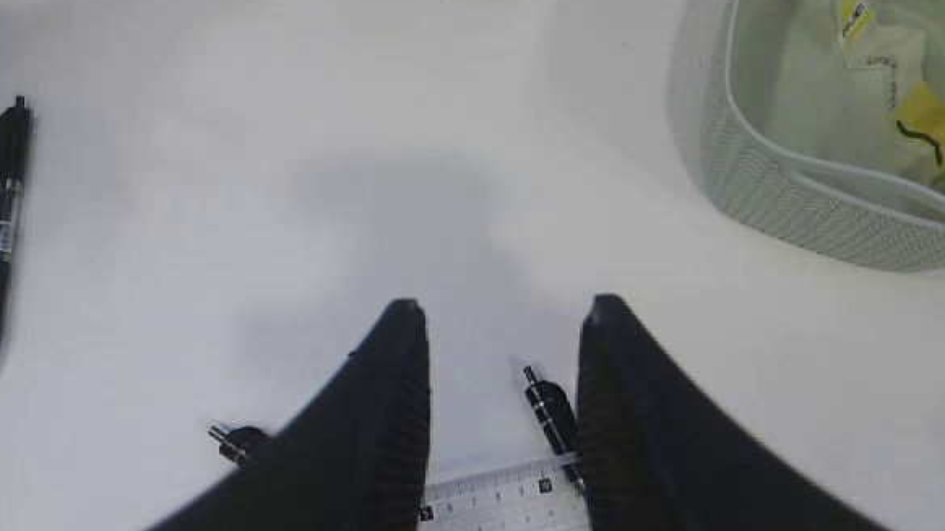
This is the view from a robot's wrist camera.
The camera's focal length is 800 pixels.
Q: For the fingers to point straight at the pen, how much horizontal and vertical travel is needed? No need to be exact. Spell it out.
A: three centimetres right and seventeen centimetres down
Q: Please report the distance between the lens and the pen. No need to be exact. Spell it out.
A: thirty-five centimetres
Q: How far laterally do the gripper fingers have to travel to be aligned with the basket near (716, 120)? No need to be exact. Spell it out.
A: ten centimetres right
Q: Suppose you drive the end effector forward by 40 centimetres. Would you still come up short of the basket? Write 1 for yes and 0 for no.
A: 0
